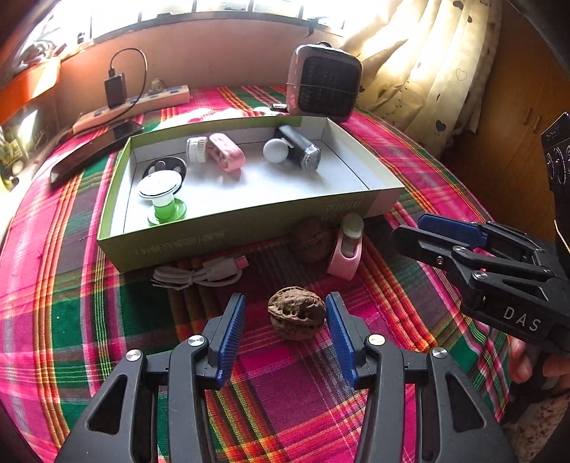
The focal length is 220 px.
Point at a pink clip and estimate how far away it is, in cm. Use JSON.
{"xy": [226, 153], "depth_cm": 18.6}
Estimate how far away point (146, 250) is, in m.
0.115
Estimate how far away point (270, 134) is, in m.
0.243
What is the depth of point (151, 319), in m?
0.111
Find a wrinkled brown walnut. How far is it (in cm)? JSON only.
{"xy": [298, 312], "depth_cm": 10.7}
